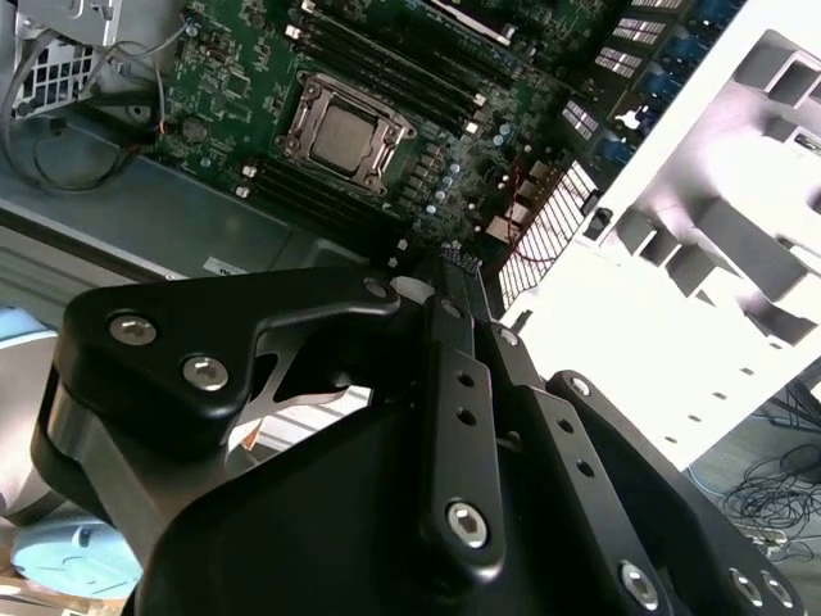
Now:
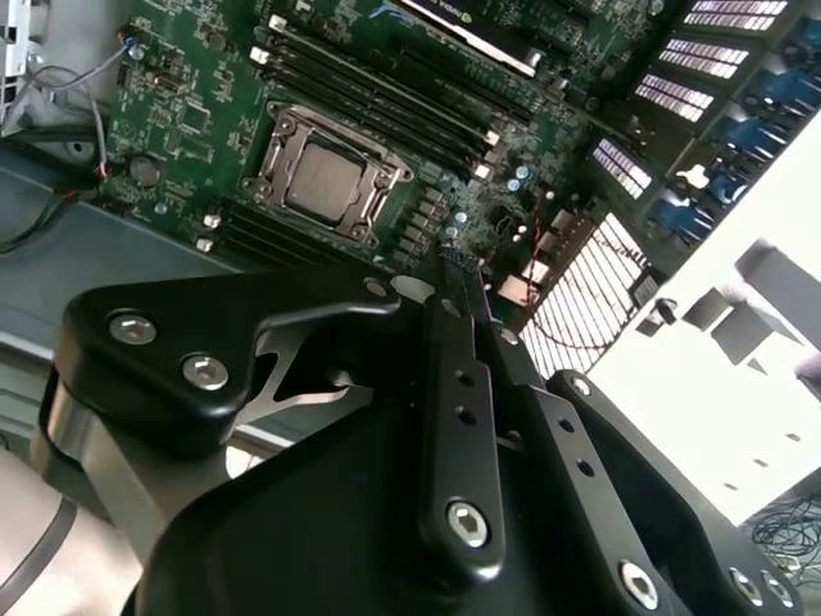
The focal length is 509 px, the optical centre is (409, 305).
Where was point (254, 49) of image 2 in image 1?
[289, 26]
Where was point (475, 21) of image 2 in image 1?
[463, 2]
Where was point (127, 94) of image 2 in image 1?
[182, 65]
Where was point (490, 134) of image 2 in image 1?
[478, 96]
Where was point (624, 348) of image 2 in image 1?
[574, 249]
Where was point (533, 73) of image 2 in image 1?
[508, 43]
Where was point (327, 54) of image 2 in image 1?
[347, 30]
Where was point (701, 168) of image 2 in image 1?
[632, 113]
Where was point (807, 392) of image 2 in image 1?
[754, 327]
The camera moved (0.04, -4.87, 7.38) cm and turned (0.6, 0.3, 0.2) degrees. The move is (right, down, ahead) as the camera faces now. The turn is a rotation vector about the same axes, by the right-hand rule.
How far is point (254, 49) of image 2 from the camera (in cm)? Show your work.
Match in image 1: (289, 26)
Lens distortion: small
Without the rotation = (289, 26) rotated by (-0.6, -0.3, -0.2) degrees = (286, 33)
Parallax in x = 286 - 254 = 32 px
Pixels from centre = 286 - 409 = -123 px
Depth = (focal length * move right - pixels from centre * move ahead) / parallax = (509 * 0.04 - (-123) * 7.38) / 32 = (20.36 - (-907.74)) / 32 = 928.1 / 32 = 29.0 cm
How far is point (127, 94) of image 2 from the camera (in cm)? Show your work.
Match in image 1: (182, 65)
Lens distortion: small
Without the rotation = (182, 65) rotated by (-0.6, -0.3, -0.2) degrees = (179, 72)
Parallax in x = 179 - 127 = 52 px
Pixels from centre = 179 - 409 = -230 px
Depth = (focal length * move right - pixels from centre * move ahead) / parallax = (509 * 0.04 - (-230) * 7.38) / 52 = (20.36 - (-1697.4)) / 52 = 1717.76 / 52 = 33.0 cm
